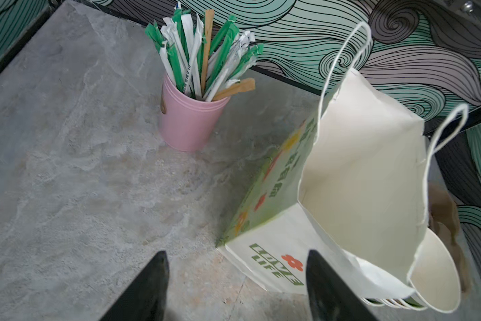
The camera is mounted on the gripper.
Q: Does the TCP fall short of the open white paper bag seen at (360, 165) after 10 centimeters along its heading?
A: yes
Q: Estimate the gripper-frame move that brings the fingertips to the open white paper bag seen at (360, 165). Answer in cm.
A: right 18.9 centimeters, then down 12.0 centimeters, then forward 22.6 centimeters
